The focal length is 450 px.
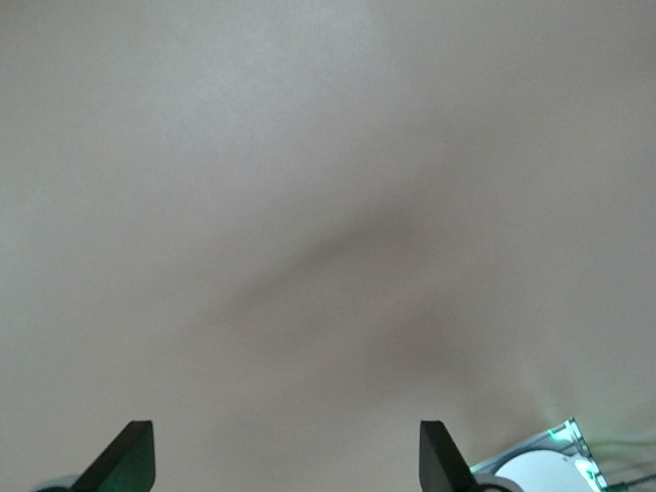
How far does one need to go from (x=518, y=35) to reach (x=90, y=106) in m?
0.480

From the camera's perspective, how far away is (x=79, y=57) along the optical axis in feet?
1.544

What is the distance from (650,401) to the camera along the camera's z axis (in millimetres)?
676

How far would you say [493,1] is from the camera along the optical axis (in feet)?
1.642

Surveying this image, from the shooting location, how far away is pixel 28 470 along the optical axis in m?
0.600

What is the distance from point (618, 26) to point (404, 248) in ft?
1.137

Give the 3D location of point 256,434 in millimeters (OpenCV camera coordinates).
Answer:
(-100, 264, 621)

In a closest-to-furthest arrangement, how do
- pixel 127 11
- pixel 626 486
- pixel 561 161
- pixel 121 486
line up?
pixel 121 486
pixel 127 11
pixel 561 161
pixel 626 486

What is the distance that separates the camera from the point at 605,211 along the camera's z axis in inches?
22.95

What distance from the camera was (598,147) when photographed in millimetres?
558

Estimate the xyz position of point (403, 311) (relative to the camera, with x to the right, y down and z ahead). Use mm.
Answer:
(98, 86, 592)

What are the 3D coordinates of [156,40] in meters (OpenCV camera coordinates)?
(-0.181, -0.217, 0.474)

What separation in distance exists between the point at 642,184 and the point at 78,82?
0.680 metres

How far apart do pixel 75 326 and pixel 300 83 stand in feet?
1.323

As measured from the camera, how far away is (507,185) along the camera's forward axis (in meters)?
0.560

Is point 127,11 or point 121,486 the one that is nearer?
point 121,486

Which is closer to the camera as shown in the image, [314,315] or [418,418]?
[314,315]

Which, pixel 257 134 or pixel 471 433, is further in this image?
pixel 471 433

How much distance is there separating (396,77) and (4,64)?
0.418 meters

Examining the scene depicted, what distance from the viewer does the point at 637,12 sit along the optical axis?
0.520 meters

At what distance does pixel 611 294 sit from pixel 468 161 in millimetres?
285

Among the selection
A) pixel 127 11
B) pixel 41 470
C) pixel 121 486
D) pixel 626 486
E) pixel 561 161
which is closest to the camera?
pixel 121 486

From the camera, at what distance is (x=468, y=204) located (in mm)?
561
